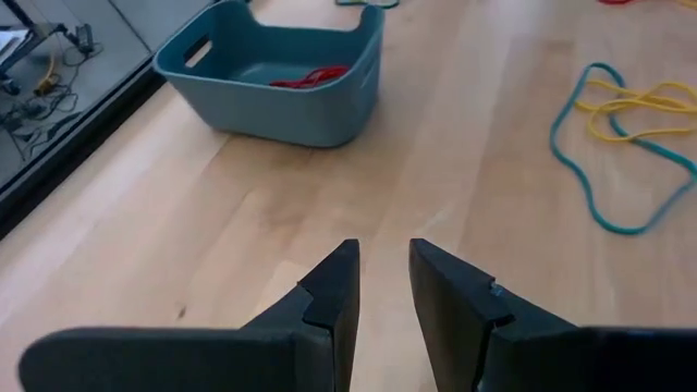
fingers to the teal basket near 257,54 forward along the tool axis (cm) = 24.4
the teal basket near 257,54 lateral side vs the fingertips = left
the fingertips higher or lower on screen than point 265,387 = higher
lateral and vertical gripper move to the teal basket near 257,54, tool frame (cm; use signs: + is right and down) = [-9.5, -7.0]
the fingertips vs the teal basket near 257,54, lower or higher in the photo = lower
